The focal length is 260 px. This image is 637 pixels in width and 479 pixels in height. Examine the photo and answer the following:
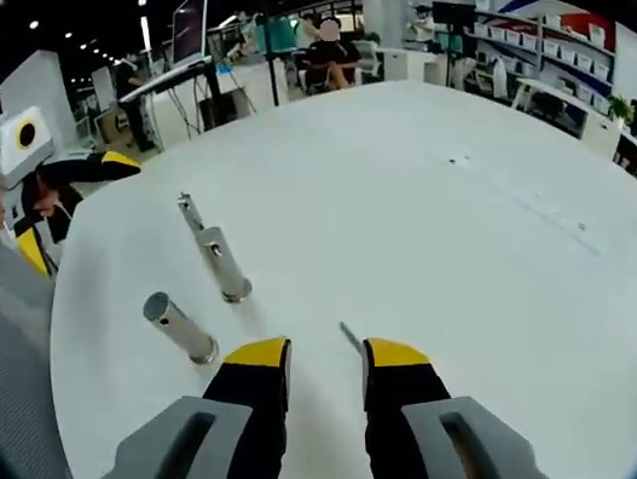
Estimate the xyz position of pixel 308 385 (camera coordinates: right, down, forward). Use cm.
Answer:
(-0.6, 9.3, 14.4)

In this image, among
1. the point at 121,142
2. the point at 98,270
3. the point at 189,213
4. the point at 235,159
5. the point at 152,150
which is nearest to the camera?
the point at 189,213

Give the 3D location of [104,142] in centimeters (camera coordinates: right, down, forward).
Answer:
(-377.6, -165.8, 307.2)

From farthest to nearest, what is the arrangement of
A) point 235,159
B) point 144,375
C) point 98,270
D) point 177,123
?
point 177,123, point 235,159, point 98,270, point 144,375

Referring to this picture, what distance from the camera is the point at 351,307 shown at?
0.599ft

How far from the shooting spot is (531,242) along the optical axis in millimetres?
202

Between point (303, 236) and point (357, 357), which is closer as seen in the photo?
point (357, 357)

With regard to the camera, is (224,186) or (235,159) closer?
(224,186)

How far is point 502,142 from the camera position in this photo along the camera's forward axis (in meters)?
0.38

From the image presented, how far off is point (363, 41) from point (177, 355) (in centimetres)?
409.1

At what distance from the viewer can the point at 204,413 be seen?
0.05 meters

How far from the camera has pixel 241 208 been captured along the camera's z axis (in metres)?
0.28

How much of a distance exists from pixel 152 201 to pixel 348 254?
301 mm

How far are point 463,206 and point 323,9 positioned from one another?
5773 mm

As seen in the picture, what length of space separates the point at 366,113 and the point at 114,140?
470.6cm

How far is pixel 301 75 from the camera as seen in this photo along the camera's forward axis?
2.06 meters

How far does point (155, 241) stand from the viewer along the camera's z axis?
258 mm

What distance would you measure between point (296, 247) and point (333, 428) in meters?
0.16

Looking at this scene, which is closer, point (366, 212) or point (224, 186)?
point (366, 212)

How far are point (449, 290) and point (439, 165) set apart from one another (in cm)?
20.9

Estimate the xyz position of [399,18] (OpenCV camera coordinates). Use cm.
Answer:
(160.9, -422.5, 336.9)

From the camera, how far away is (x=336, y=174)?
318 mm

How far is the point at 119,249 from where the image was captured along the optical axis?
0.25m
